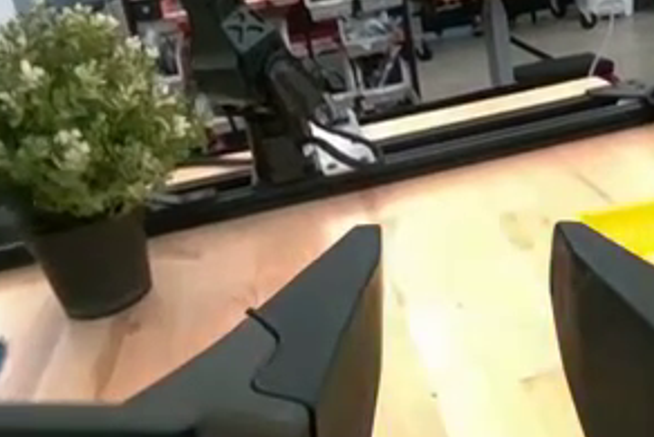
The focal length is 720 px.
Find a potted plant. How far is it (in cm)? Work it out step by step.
Position in the image: (57, 135)
Endpoints: (9, 208), (143, 46)
Size in the image = √((143 − 9)² + (208 − 46)²) = 210 px
True size ≈ 13.9 cm
Distance = focal length × true size / size in the image = 720 × 13.9 / 210 = 47.7 cm
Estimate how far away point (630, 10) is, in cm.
485.5
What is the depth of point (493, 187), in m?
0.633
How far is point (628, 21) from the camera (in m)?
4.609
